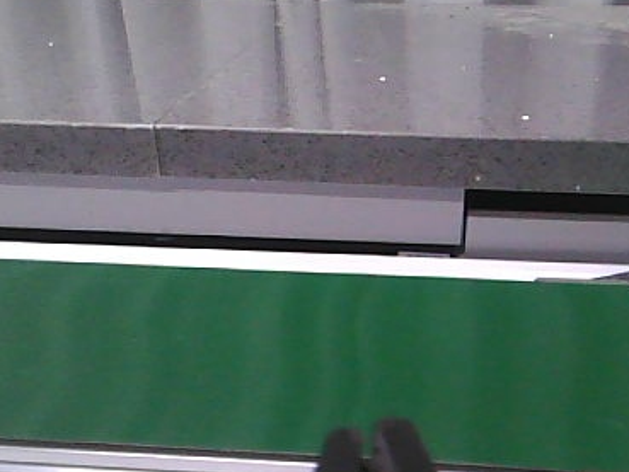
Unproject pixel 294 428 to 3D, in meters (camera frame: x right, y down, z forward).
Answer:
(-0.008, 0.073, 0.317)

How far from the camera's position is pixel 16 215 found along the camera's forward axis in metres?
0.661

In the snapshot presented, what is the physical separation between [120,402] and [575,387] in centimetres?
18.3

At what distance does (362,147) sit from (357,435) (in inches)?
19.05

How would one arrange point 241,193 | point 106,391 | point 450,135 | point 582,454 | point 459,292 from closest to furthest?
point 582,454 → point 106,391 → point 459,292 → point 450,135 → point 241,193

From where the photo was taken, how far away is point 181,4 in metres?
1.135

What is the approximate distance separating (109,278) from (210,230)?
0.681ft

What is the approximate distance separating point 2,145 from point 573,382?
456 millimetres

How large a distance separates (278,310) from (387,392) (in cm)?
8.5

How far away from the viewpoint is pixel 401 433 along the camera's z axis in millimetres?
109

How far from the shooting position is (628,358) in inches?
13.96

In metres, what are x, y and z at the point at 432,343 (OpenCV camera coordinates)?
(0.052, 0.048, 0.370)

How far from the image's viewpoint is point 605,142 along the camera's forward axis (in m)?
0.554

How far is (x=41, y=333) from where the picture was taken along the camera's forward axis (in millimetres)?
388

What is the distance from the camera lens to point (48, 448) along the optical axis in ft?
1.026

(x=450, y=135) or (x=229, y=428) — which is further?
(x=450, y=135)

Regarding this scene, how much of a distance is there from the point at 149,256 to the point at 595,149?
32.9 cm

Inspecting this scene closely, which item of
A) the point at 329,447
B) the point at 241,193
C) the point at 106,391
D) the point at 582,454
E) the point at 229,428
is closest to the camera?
the point at 329,447

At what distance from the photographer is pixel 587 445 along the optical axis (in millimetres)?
300

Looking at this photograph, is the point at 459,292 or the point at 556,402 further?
the point at 459,292

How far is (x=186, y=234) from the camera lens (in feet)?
2.120

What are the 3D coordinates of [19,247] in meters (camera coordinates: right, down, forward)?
(-0.222, 0.009, 0.652)

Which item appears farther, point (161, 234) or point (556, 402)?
point (161, 234)
